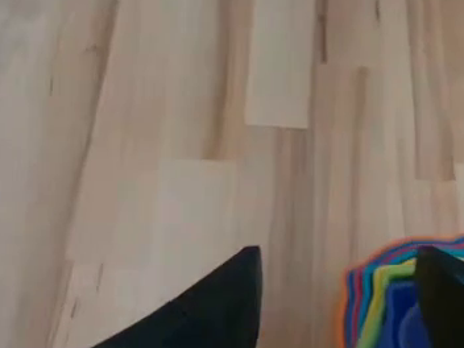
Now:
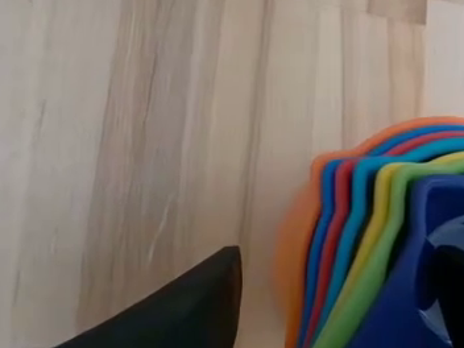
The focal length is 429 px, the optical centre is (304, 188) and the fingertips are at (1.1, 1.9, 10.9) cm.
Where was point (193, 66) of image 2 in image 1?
[315, 222]
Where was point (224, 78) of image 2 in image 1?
[333, 229]
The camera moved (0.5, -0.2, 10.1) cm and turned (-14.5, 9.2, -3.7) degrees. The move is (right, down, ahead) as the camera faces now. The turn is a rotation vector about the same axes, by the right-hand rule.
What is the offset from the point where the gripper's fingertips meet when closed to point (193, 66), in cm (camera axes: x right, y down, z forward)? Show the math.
In image 1: (315, 222)
Lens distortion: small
Without the rotation = (315, 222) rotated by (14.5, -9.2, 3.7) degrees = (246, 111)
Parallax in x = 246 - 193 = 53 px
Pixels from centre = 246 - 304 = -58 px
Depth = (focal length * move right - pixels from centre * move ahead) / parallax = (429 * 0.5 - (-58) * 10.1) / 53 = (214.5 - (-585.8)) / 53 = 800.3 / 53 = 15.1 cm
Right of the camera = (x - centre x) * depth / focal length = (193 - 304) * 15.1 / 429 = -3.9 cm
Down from the camera = (y - centre y) * depth / focal length = (66 - 188) * 15.1 / 429 = -4.3 cm
From the fingertips = (right, down, depth) - fingertips = (-3.9, -4.3, 15.1) - (1.1, 1.9, 10.9) = (-5.0, -6.2, 4.2) cm
Is that point where the fingertips would close? no
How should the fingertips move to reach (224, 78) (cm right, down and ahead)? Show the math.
In image 1: (333, 229)
Lens distortion: small
Without the rotation = (333, 229) rotated by (14.5, -9.2, 3.7) degrees = (264, 119)
Parallax in y = 119 - 78 = 41 px
Pixels from centre = 119 - 188 = -69 px
Depth = (focal length * move down - pixels from centre * move ahead) / parallax = (429 * (-0.2) - (-69) * 10.1) / 41 = (-85.8 - (-696.9)) / 41 = 611.1 / 41 = 14.9 cm
Right of the camera = (x - centre x) * depth / focal length = (224 - 304) * 14.9 / 429 = -2.8 cm
Down from the camera = (y - centre y) * depth / focal length = (78 - 188) * 14.9 / 429 = -3.8 cm
From the fingertips = (right, down, depth) - fingertips = (-2.8, -3.8, 14.9) - (1.1, 1.9, 10.9) = (-3.9, -5.7, 4.0) cm
Is that point where the fingertips would close? no
